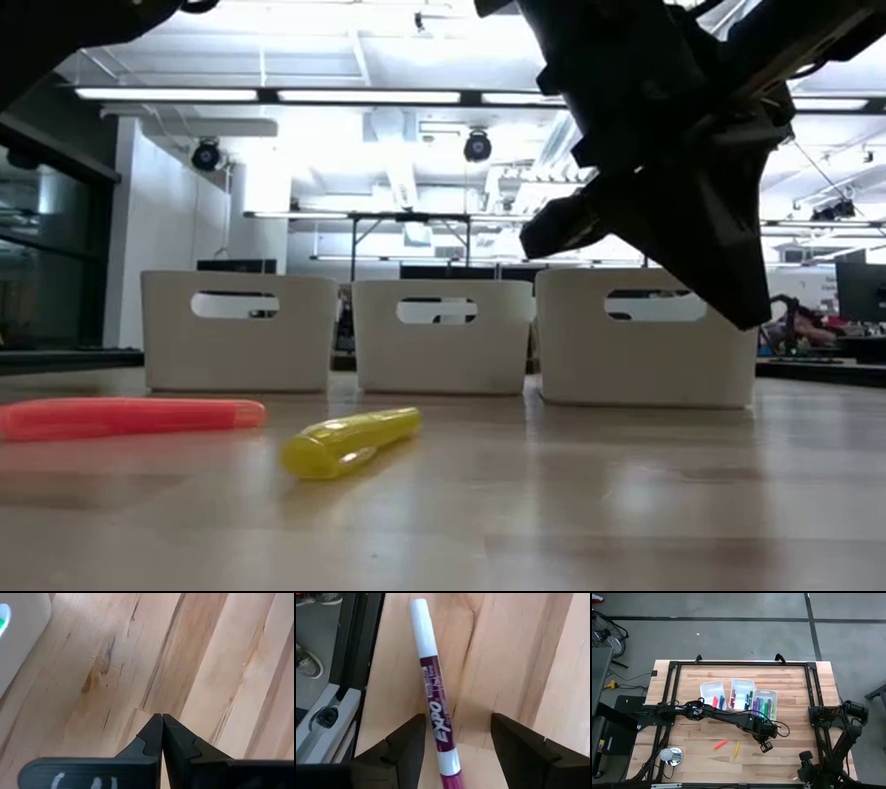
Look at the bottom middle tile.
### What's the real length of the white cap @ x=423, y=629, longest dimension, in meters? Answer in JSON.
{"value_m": 0.026}

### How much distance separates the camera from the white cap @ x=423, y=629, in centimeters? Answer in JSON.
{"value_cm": 9.0}

